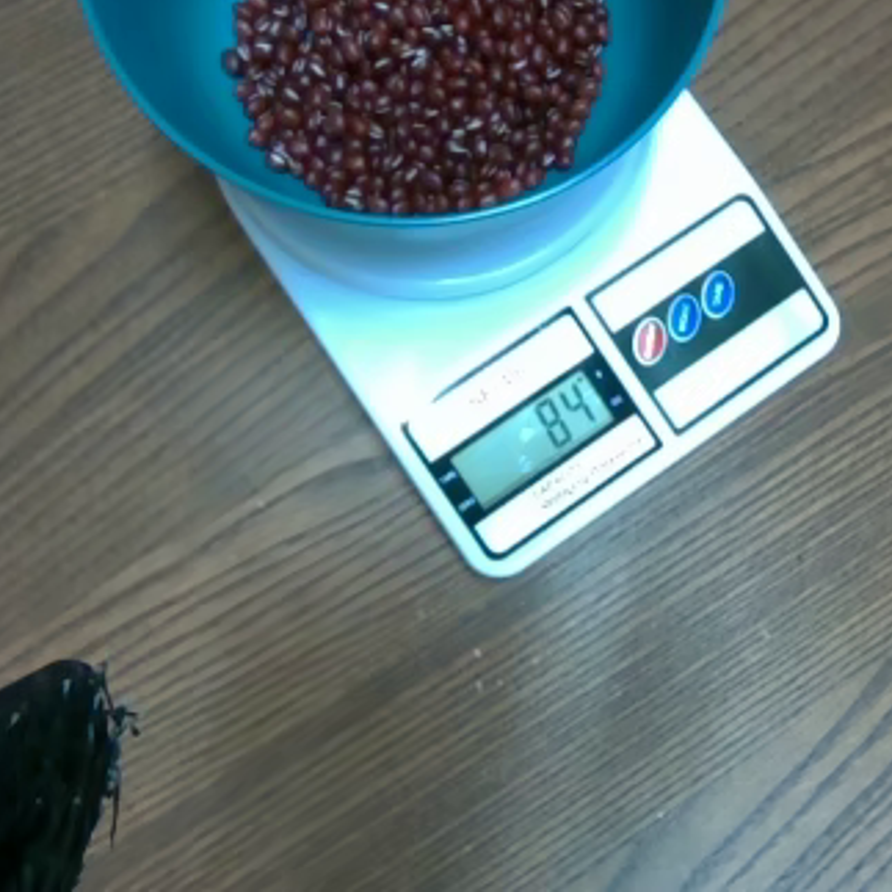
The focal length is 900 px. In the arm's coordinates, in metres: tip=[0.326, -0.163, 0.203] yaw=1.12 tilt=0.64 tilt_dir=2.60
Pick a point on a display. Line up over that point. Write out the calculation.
Display: pixel (545, 429)
Spot straight below the gripper: (503, 610)
Error right in the picture ≈ 0.012 m
Error up in the picture ≈ 0.058 m
Picture right, in the arm's axes = (cos(yaw), sin(yaw)) = (cos(1.12), sin(1.12)) = (0.436, 0.900)
Picture up, in the arm's axes = (-sin(yaw), cos(yaw)) = (-0.900, 0.436)
Move = error right * picture right + error up * picture up = 0.012 * (0.436, 0.900) + 0.058 * (-0.900, 0.436) = (-0.047, 0.036) m
New position = tip + move = (0.326, -0.163) + (-0.047, 0.036) = (0.279, -0.127) m
Length of the move = sqrt((-0.047)^2 + 0.036^2) = 0.059 m
Lined up before the move (within 0.02 m)? 0.059 >= 0.02, so no
